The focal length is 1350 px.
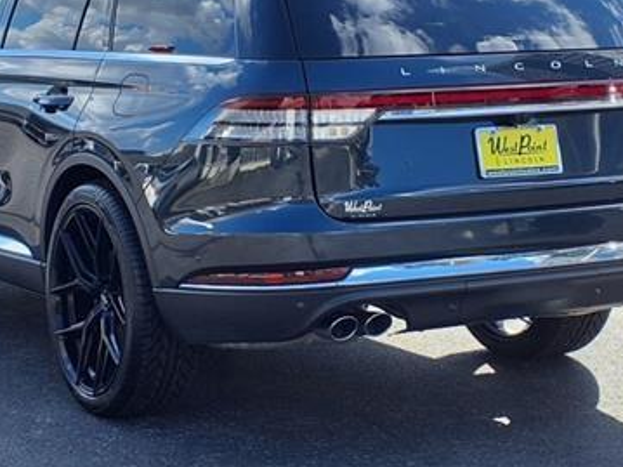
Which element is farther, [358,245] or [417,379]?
[417,379]

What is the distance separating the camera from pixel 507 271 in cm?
436

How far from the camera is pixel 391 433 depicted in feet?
15.8

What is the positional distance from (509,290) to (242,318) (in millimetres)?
866

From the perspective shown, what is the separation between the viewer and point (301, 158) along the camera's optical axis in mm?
4159

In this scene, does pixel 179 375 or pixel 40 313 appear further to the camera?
pixel 40 313

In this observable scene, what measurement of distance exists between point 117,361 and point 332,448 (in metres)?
0.83

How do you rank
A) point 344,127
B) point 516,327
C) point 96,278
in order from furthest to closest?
point 516,327 → point 96,278 → point 344,127

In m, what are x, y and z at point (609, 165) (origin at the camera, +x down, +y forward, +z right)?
(-0.23, 4.60, 1.01)

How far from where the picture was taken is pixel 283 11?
4.28 metres

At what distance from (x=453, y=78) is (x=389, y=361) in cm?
184

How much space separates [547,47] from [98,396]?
2.02 m

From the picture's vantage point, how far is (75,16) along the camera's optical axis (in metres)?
5.24

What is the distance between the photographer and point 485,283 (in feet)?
14.2

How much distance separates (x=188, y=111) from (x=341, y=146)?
531 millimetres

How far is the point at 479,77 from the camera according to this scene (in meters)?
4.31

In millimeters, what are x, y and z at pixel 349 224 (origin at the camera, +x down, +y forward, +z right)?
(-27, 4191, 118)

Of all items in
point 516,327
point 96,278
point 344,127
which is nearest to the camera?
point 344,127

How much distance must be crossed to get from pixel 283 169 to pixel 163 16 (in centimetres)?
91

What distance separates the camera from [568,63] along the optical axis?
178 inches

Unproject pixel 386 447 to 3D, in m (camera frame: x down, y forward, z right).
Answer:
(0.73, 4.68, 0.26)

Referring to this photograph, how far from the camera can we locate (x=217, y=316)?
4297 mm
